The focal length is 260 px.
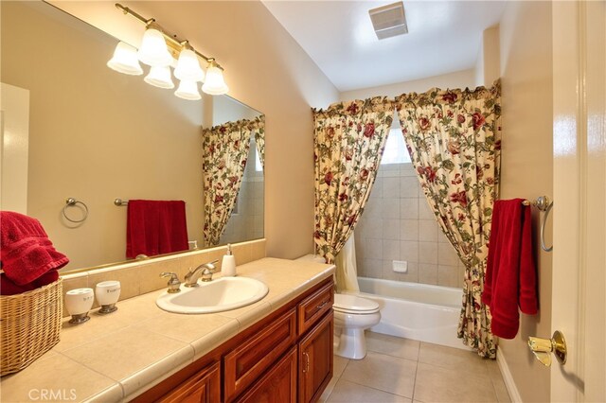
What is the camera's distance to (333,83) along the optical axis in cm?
321

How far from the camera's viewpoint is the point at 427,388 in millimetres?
1789

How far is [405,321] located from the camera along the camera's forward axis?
8.07 ft

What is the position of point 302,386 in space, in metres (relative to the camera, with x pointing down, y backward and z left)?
(0.90, -1.28, 0.00)

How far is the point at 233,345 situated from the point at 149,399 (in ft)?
0.92

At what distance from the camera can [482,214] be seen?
6.86 feet

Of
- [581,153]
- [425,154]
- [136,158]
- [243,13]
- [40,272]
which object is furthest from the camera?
[425,154]

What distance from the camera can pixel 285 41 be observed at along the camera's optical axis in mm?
2252

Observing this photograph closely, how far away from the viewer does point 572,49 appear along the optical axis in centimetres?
50

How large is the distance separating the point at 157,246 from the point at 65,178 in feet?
1.46

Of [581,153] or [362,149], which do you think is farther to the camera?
[362,149]

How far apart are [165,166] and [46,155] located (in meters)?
0.44

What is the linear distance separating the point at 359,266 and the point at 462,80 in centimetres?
247

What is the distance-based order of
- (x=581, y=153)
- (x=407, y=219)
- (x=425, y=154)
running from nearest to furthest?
(x=581, y=153), (x=425, y=154), (x=407, y=219)

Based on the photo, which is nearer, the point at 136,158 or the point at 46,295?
the point at 46,295

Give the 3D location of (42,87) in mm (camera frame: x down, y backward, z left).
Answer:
(-377, -870, 863)

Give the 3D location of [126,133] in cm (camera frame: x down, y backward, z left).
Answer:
(-29, -112, 75)

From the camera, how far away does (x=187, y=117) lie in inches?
55.1

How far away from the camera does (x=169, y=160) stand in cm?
130

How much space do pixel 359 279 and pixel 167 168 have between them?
9.15 ft

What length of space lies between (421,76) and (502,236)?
223 centimetres

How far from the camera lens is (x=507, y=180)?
1.87 metres
